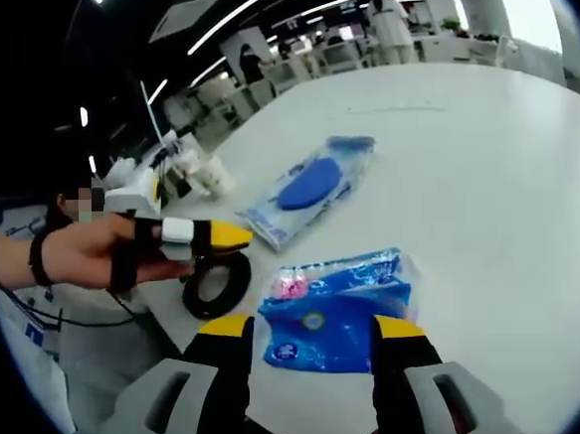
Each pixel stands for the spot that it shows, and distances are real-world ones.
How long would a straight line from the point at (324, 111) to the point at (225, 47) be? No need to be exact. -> 455 centimeters
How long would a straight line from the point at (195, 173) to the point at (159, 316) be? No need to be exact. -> 27 centimeters
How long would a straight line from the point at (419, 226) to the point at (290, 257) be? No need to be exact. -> 15 centimeters
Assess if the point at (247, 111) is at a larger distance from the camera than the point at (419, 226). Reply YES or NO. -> YES
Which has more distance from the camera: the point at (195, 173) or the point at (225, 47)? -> the point at (225, 47)
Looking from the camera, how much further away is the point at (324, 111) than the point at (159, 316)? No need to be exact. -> 25 centimeters
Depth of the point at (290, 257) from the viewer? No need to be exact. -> 24 centimeters
